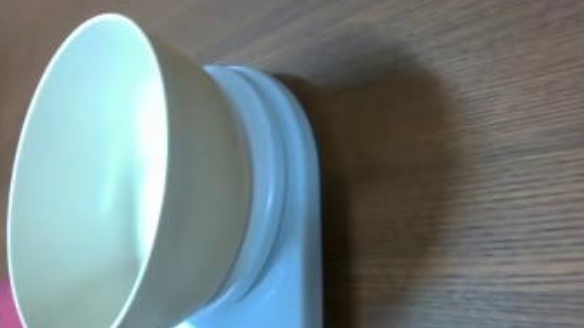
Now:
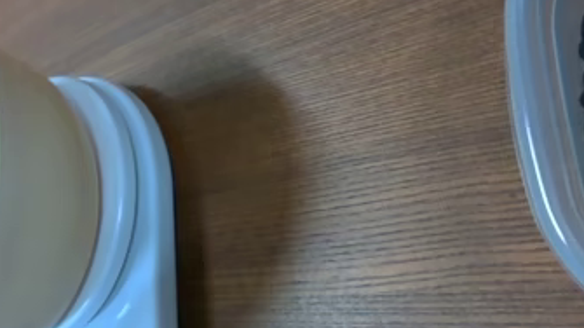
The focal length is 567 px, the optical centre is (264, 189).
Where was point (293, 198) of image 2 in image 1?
[449, 188]
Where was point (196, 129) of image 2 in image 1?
[343, 117]
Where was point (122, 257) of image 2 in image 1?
[271, 242]
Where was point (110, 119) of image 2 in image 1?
[261, 107]
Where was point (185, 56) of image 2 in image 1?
[333, 44]
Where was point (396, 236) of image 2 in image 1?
[568, 233]
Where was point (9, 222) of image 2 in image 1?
[176, 204]
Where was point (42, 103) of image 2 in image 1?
[202, 92]
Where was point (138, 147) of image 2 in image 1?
[287, 134]
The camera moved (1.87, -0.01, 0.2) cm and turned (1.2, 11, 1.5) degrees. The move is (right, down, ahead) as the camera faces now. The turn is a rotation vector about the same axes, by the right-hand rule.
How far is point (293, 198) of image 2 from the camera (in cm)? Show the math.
In image 1: (449, 188)
Lens distortion: small
Without the rotation = (449, 188) rotated by (-1.2, -11, -1.5) degrees = (334, 196)
Parallax in x = 334 - 293 = 41 px
Pixels from centre = 334 - 264 = 70 px
Depth = (focal length × move right - pixels from centre × move ahead) / parallax = (567 × 1.87 - 70 × 0.2) / 41 = (1060.29 - 14) / 41 = 1046.29 / 41 = 25.5 cm
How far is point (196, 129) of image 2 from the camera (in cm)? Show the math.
In image 1: (343, 117)
Lens distortion: small
Without the rotation = (343, 117) rotated by (-1.2, -11, -1.5) degrees = (232, 129)
Parallax in x = 232 - 196 = 36 px
Pixels from centre = 232 - 264 = -32 px
Depth = (focal length × move right - pixels from centre × move ahead) / parallax = (567 × 1.87 - (-32) × 0.2) / 36 = (1060.29 - (-6.4)) / 36 = 1066.69 / 36 = 29.6 cm
